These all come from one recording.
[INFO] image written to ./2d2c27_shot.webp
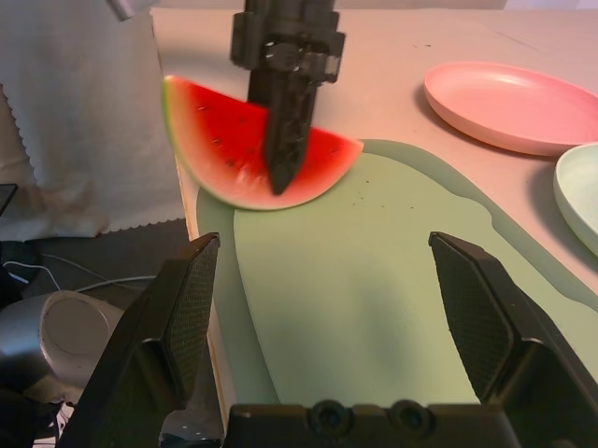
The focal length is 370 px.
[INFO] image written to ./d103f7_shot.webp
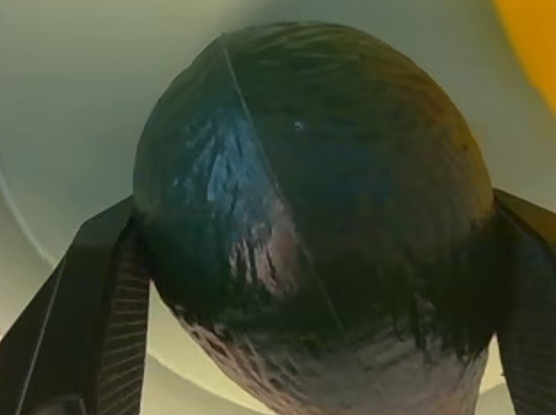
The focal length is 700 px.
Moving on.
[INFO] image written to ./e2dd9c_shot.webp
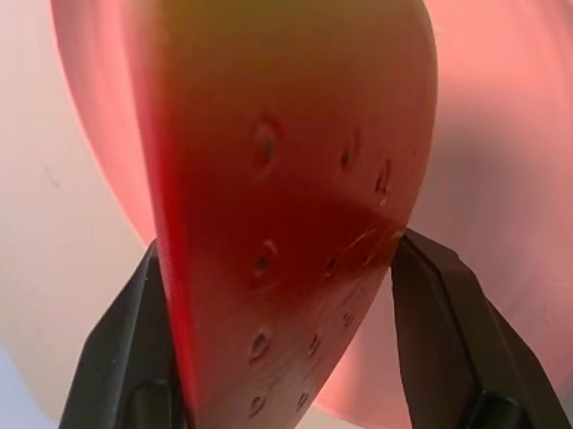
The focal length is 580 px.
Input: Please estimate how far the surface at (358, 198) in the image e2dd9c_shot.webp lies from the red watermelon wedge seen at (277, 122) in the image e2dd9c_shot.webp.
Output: ~3.1 cm
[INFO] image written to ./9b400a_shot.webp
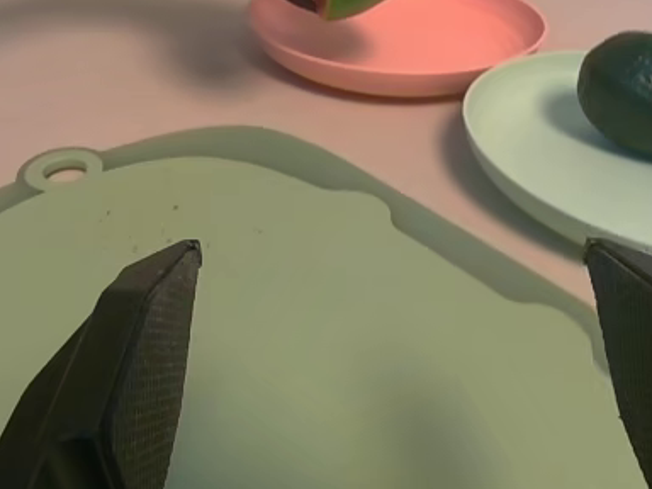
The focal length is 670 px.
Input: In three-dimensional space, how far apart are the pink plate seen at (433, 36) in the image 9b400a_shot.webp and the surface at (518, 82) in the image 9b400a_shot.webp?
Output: ~8.9 cm
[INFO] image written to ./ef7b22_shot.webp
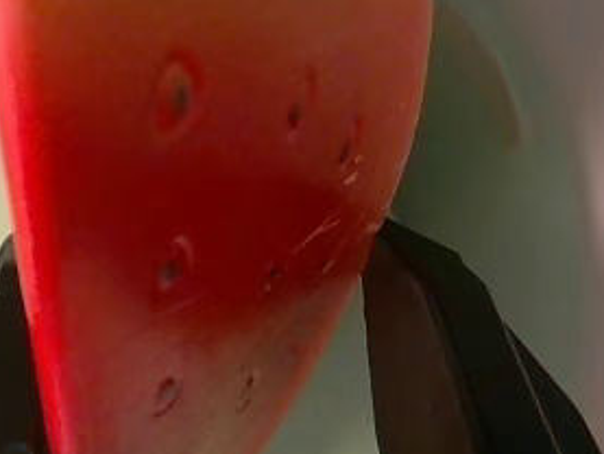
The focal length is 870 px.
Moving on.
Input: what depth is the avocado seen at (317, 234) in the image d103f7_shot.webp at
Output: ~9.9 cm
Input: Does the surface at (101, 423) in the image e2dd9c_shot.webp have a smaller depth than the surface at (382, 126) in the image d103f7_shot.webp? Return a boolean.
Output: true
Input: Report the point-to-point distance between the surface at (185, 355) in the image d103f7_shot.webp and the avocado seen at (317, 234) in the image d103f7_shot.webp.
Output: ~8.5 cm
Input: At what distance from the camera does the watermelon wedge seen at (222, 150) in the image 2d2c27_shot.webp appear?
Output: ~24.6 cm
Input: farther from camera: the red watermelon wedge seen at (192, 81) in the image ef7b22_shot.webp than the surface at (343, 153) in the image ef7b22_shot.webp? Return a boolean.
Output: false
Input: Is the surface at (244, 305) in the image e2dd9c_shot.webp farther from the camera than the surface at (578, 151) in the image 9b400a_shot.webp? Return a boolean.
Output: false
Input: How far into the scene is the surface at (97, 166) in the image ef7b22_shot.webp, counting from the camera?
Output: ~6.4 cm
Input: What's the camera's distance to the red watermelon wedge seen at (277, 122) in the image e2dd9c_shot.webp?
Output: ~6.6 cm
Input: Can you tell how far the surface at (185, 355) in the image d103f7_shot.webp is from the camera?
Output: ~17.2 cm
